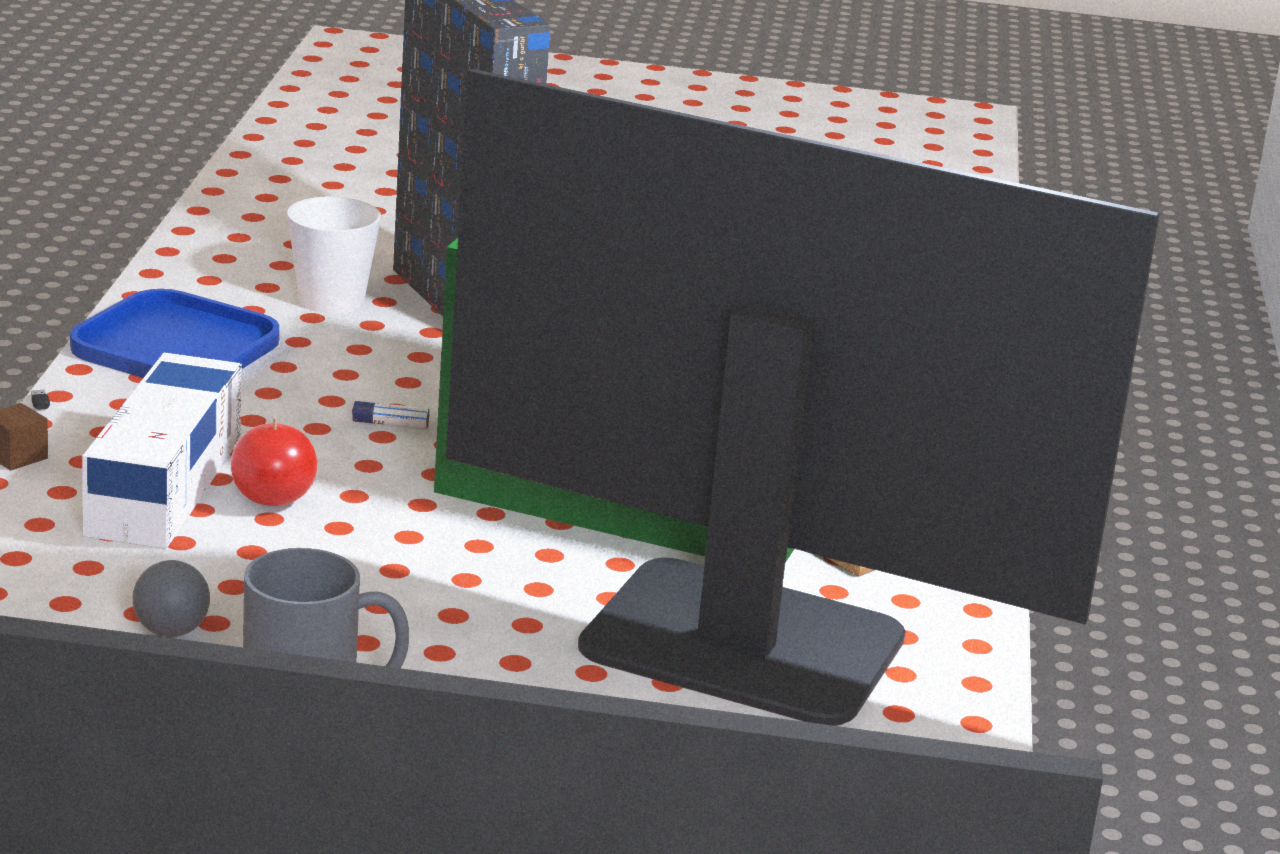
[request] How much distance separates the camera from the plug at (40, 399)? Answer in meters.
[reply] 2.32
[request] Depth reading at the box at (161, 450)? Answer in meters.
[reply] 2.11
[request] Determine whether the cube at (22, 436) or the spot at pixel (737, 180) is closer to the camera.
[reply] spot at pixel (737, 180)
[request] please estimate depth for the spot at pixel (530, 411)
Answer in meters.
[reply] 2.05
[request] Any idea how far the spot at pixel (737, 180) is from the cube at (22, 436)? Answer in meters.
[reply] 0.68
[request] In this picture, how far from the camera is the tray at (172, 330)? Answer in meters.
[reply] 2.48
